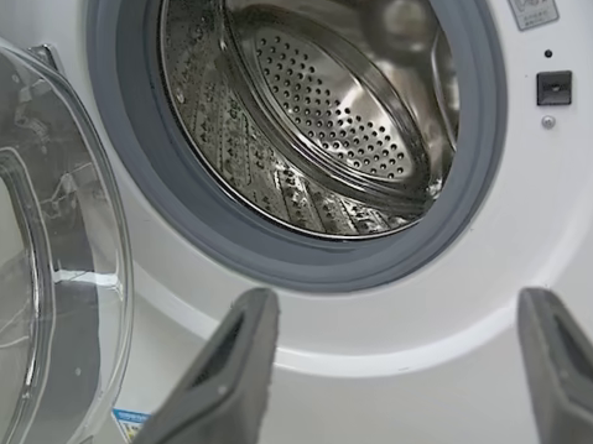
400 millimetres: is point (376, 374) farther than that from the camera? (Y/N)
Y.
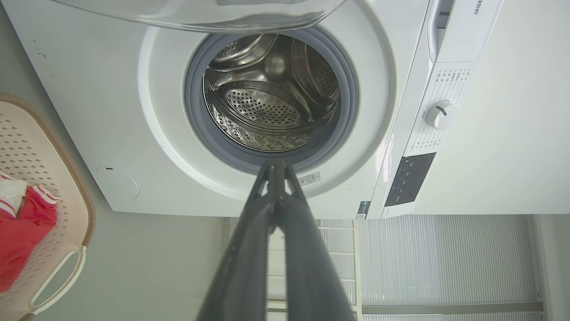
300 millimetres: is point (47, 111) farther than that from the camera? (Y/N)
Y.
